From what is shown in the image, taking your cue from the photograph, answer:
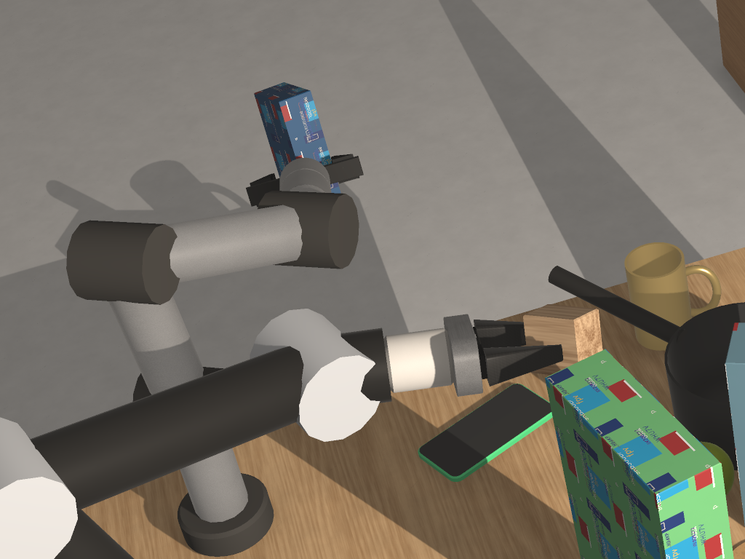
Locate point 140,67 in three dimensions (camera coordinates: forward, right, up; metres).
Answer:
(4.475, -0.558, 0.510)

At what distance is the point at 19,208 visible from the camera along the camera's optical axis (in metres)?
4.074

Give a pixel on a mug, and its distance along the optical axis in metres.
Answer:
(664, 287), 2.095 metres

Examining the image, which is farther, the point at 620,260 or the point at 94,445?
the point at 620,260

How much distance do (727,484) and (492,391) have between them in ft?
1.123

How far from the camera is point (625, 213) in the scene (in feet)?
11.799

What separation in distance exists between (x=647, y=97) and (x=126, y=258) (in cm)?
230.4

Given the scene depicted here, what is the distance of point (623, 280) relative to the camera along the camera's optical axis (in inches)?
135.10

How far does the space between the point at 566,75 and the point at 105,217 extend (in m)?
1.043

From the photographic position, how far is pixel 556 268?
2.108 metres

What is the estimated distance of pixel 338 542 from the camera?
6.592 feet

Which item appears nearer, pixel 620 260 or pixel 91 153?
pixel 620 260

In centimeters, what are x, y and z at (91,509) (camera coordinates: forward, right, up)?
(213.7, -32.3, -26.4)

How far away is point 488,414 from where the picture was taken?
2.112 metres

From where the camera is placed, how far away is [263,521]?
2029 mm

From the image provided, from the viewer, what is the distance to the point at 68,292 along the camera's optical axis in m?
3.776

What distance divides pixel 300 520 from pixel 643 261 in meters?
0.497

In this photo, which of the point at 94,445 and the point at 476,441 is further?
the point at 476,441
